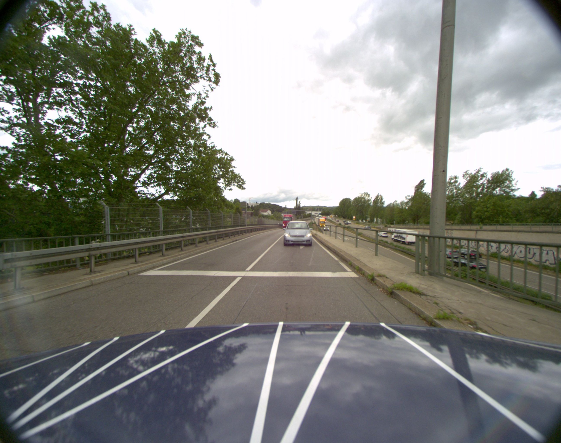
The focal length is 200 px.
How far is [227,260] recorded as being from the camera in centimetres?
830

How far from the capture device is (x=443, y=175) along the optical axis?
4641mm

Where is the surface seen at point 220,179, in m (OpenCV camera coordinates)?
(-6.12, -4.42, 19.88)

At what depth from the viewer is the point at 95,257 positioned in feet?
17.6

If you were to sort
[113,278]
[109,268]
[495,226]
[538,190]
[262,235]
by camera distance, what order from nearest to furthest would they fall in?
1. [113,278]
2. [109,268]
3. [262,235]
4. [538,190]
5. [495,226]

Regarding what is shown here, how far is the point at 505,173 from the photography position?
51.3 m

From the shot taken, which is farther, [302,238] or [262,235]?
[262,235]

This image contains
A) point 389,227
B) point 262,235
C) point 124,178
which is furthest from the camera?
point 389,227

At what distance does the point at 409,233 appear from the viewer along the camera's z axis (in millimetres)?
44797

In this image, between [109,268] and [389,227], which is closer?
[109,268]

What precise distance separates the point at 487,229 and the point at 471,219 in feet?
93.2

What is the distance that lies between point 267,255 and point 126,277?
5392mm

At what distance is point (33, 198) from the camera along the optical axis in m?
6.73

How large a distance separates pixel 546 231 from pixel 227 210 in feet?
141

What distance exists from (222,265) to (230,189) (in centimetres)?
1407

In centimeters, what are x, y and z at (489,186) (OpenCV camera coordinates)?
(5476, -977, 5190)

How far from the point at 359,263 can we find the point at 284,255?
3595 mm

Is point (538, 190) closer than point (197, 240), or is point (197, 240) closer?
point (197, 240)

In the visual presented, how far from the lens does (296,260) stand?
8.18 meters

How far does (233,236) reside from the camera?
61.7 ft

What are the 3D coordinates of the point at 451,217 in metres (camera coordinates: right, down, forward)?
(59.04, -2.29, 68.38)

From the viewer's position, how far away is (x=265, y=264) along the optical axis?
7531 mm

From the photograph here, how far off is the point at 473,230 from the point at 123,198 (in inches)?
2119
